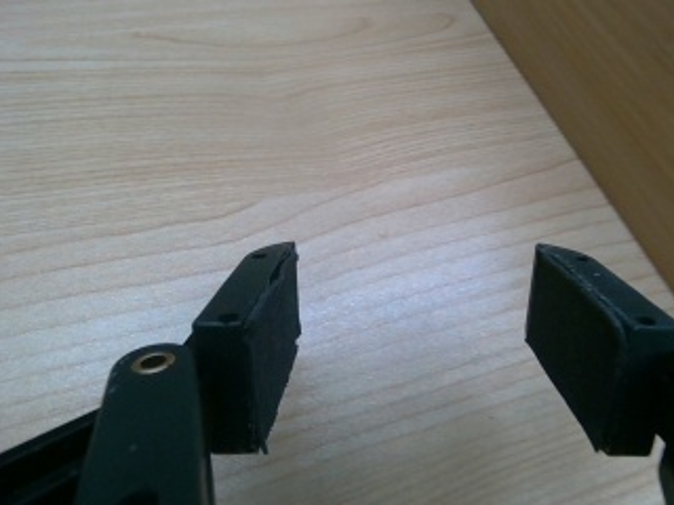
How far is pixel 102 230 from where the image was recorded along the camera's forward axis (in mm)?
139

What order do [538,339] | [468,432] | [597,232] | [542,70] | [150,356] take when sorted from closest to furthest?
[150,356]
[538,339]
[468,432]
[597,232]
[542,70]

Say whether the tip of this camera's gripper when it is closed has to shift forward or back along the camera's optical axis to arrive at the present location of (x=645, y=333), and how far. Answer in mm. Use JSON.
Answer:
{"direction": "back", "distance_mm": 49}

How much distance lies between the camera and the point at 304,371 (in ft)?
0.391

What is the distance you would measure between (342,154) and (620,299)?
10.8 cm

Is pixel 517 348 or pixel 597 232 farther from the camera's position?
pixel 597 232

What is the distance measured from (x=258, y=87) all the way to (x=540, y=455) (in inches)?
6.08

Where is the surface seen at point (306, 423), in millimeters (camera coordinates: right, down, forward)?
(-7, 42, 112)

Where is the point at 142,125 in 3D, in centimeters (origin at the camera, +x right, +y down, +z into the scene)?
(-6.7, -4.4, 16.3)

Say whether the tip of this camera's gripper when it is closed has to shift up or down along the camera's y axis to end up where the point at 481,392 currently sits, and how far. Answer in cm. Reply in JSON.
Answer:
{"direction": "down", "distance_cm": 2.9}

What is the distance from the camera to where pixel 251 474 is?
0.106 m

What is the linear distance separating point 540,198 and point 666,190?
37 millimetres

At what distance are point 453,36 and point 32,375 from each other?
20.0 cm

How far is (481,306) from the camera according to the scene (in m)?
0.131

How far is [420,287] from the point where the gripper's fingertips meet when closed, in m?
0.022

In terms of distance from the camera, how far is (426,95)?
18.0cm

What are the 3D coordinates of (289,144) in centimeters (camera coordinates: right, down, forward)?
(-1.6, -3.8, 16.2)

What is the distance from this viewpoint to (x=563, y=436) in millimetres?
113

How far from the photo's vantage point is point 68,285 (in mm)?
129

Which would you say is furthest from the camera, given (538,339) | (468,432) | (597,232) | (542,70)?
(542,70)

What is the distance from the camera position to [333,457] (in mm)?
108

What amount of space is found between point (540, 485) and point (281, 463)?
0.205 feet

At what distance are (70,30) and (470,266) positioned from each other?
181 millimetres

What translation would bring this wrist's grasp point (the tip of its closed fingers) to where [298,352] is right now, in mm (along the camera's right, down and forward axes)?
(-28, 19, 9)

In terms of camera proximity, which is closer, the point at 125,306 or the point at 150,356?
the point at 150,356

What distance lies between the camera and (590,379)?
73 mm
